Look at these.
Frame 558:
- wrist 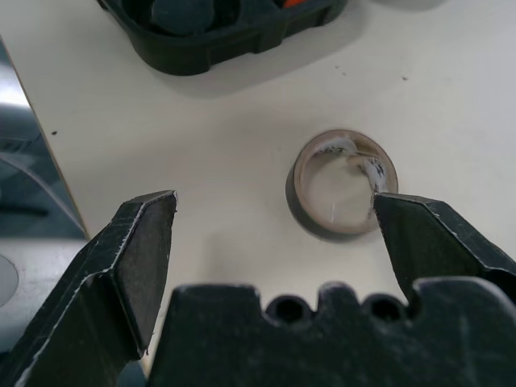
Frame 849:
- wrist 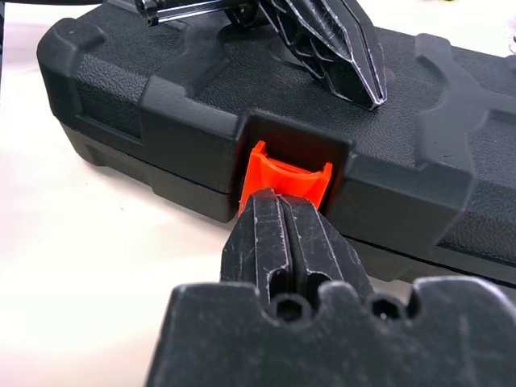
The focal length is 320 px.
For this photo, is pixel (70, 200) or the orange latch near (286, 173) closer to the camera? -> orange latch near (286, 173)
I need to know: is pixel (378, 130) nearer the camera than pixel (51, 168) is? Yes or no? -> Yes.
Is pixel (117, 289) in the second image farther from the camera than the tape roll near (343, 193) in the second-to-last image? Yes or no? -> No.
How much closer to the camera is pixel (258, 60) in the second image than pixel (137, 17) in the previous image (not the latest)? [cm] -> 3.2
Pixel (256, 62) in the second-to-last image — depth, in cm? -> 17.5
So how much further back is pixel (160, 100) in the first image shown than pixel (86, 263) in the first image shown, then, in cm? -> 10.3
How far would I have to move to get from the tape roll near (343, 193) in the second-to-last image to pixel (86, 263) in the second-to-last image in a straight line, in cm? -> 11.4
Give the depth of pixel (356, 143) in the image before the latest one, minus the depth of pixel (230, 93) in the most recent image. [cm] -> 4.3
